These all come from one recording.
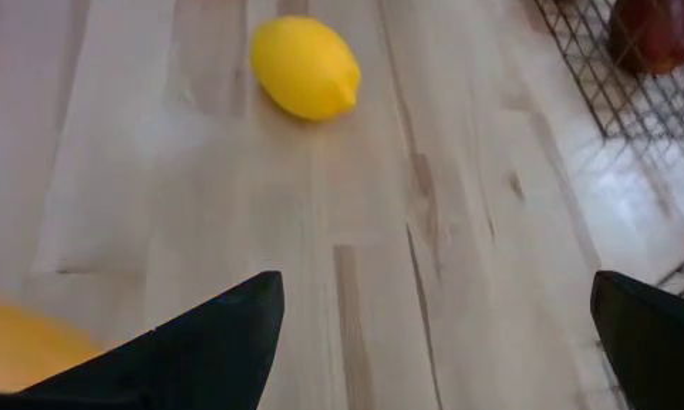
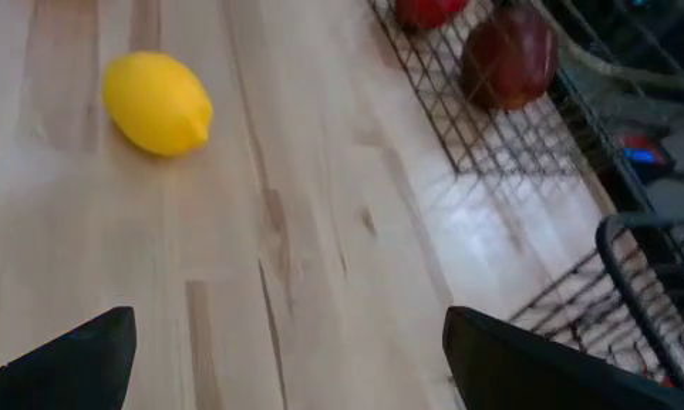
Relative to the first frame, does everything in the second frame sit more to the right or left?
left
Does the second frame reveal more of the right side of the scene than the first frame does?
yes
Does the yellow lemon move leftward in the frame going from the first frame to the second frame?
yes
